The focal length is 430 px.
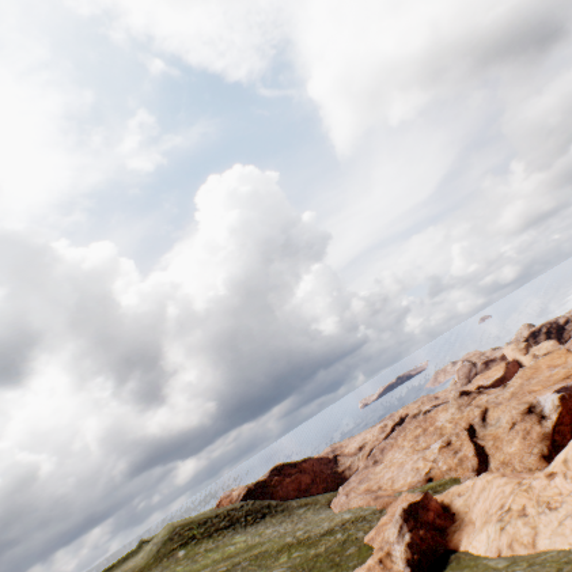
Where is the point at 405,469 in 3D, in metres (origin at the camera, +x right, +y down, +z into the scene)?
(15.12, 23.02, 53.24)

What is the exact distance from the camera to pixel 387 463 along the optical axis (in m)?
59.3

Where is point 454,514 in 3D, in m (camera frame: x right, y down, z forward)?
(13.50, 18.22, 33.64)

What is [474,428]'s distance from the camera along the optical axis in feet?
173

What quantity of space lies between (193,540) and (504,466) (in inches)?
1522

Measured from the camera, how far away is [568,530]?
21361 mm

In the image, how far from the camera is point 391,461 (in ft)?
195

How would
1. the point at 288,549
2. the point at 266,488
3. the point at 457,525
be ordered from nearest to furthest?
1. the point at 457,525
2. the point at 288,549
3. the point at 266,488

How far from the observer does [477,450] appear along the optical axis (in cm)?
4689

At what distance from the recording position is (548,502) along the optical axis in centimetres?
2379

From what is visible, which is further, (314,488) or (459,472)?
(314,488)

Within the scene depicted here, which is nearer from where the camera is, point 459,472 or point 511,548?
point 511,548

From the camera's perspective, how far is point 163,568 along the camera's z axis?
2028 inches

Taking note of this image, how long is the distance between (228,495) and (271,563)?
1675 inches

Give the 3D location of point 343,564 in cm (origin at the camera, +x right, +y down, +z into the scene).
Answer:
(419, 1982, 3066)

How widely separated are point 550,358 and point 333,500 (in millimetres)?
36356

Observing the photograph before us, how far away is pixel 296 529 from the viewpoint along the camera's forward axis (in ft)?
156

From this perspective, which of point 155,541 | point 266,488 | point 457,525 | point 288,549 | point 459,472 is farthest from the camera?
point 266,488

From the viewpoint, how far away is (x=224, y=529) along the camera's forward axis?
187 ft

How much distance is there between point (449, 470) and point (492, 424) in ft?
30.4

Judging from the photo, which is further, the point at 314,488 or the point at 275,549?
the point at 314,488

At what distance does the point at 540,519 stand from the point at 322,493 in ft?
168

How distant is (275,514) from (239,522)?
4698 millimetres
